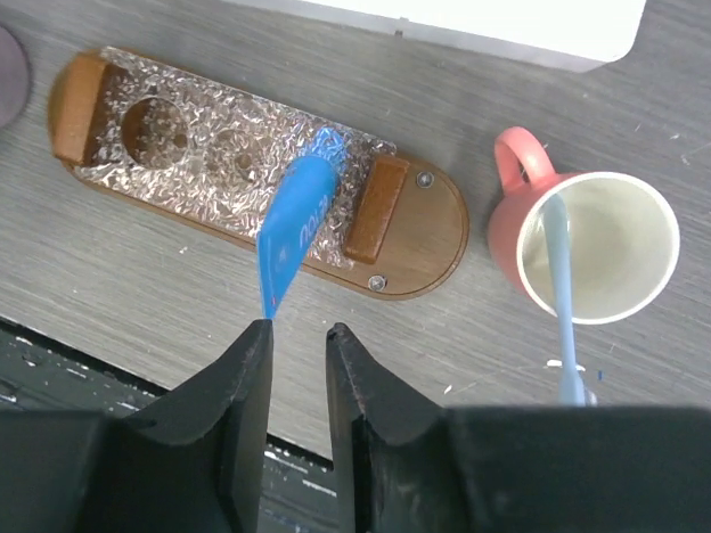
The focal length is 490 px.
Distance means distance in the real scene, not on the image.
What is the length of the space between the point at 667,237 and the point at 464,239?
0.379 ft

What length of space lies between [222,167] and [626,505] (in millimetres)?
266

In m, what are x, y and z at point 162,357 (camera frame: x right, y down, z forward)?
(-0.159, 0.074, 0.389)

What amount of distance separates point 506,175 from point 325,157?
133 mm

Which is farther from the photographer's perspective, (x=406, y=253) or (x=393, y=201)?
(x=406, y=253)

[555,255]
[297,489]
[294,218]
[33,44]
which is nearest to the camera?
[294,218]

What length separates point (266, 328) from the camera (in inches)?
5.41

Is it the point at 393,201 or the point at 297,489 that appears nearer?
the point at 393,201

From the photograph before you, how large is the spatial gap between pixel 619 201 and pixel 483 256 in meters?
0.10

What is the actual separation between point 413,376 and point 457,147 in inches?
6.97

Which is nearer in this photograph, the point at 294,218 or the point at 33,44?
the point at 294,218

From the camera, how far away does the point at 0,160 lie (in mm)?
358

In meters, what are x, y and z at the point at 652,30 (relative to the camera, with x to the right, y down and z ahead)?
(0.197, -0.158, 0.350)

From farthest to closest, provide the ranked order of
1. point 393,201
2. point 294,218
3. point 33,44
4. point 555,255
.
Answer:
point 33,44
point 555,255
point 393,201
point 294,218

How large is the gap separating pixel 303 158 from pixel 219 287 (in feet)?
0.51

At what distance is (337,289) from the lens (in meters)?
0.38

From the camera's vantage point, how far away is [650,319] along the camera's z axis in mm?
387

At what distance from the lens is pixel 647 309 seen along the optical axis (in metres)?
0.39

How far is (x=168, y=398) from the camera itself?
84 mm

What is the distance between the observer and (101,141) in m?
0.27

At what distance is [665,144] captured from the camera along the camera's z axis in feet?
1.19

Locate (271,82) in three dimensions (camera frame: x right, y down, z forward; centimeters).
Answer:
(-6.1, -13.2, 35.1)

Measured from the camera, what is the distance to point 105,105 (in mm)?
263
